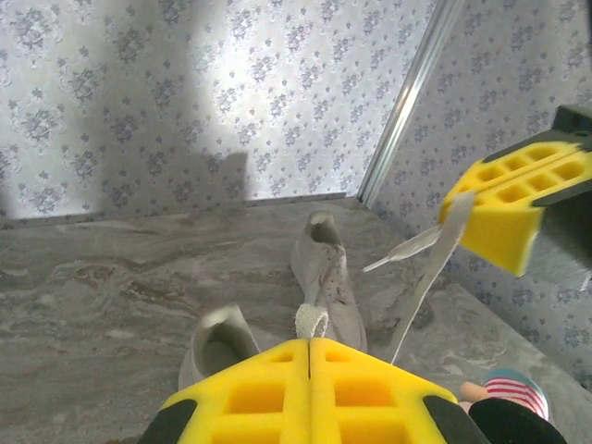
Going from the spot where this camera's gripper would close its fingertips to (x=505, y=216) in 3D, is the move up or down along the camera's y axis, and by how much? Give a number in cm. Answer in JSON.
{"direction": "up", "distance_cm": 3.7}

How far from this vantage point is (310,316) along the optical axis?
102 millimetres

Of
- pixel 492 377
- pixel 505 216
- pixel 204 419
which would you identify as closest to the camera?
pixel 204 419

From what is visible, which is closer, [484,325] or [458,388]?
[458,388]

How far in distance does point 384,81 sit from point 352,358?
2.941 feet

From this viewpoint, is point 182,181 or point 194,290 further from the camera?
point 182,181

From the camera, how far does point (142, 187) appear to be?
675 millimetres

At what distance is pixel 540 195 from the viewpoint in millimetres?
147

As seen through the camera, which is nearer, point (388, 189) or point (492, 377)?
point (492, 377)

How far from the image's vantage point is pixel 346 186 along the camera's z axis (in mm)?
1028

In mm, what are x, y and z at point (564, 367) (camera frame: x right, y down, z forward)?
(535, 294, 727)

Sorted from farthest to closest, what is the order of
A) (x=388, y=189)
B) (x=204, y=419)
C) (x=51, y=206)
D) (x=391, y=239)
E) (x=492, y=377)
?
1. (x=388, y=189)
2. (x=391, y=239)
3. (x=51, y=206)
4. (x=492, y=377)
5. (x=204, y=419)

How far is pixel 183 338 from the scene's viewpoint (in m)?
0.490

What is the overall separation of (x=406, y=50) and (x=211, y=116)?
50.2 cm

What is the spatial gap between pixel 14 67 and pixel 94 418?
45.0cm

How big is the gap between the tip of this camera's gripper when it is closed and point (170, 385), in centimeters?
40.4

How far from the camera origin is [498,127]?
2.569 ft

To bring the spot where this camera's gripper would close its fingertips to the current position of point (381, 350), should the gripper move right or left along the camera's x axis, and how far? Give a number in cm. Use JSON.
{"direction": "right", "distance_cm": 12.8}

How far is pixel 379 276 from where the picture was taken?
74.2 cm

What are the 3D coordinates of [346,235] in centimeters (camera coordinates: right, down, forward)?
(10.6, 3.0, 84.3)

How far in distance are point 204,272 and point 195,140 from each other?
25.2 cm

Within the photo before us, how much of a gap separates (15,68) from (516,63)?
0.872 m

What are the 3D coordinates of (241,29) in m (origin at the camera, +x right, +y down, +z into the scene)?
(-0.099, -0.328, 0.611)

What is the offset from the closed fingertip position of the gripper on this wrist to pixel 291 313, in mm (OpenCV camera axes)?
(-15, 111, 494)

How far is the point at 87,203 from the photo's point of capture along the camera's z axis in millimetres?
632

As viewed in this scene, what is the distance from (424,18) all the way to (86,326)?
901 millimetres

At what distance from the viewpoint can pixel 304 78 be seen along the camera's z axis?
29.08 inches
